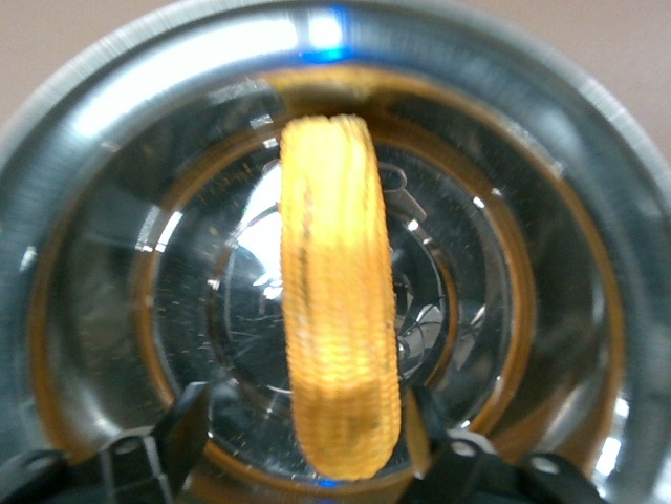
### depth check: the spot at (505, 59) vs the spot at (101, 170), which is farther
spot at (101, 170)

